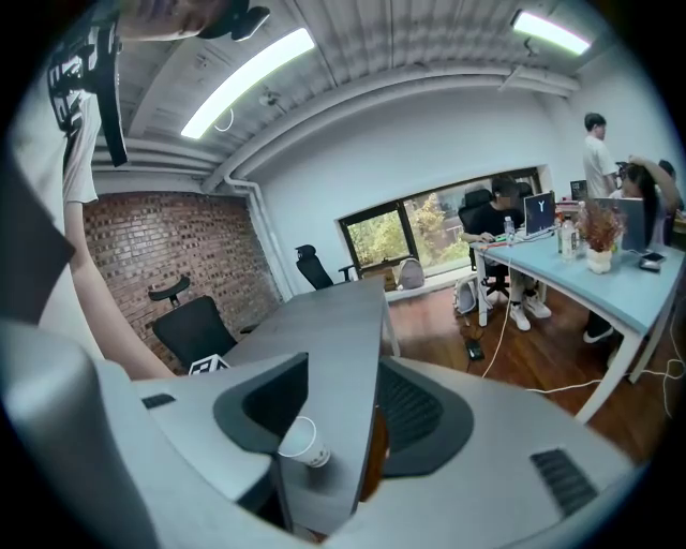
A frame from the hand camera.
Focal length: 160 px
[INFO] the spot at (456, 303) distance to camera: 135.7 centimeters.
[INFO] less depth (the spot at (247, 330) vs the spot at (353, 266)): The spot at (247, 330).
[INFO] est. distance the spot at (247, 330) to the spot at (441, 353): 139.8 centimeters.
